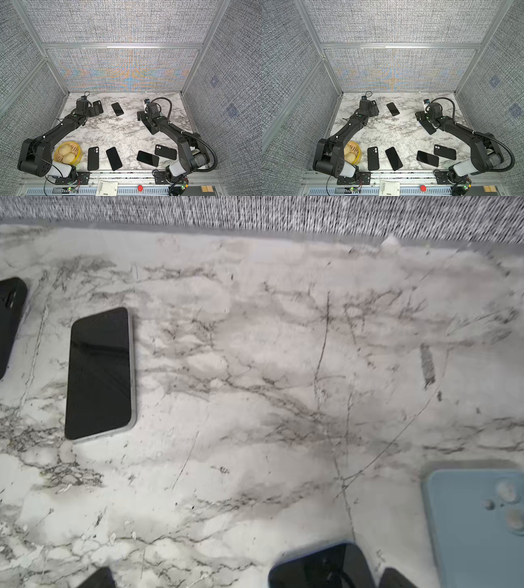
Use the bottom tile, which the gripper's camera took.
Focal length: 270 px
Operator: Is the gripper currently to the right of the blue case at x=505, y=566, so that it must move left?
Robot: no
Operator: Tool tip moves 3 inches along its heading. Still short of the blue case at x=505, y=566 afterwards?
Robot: no
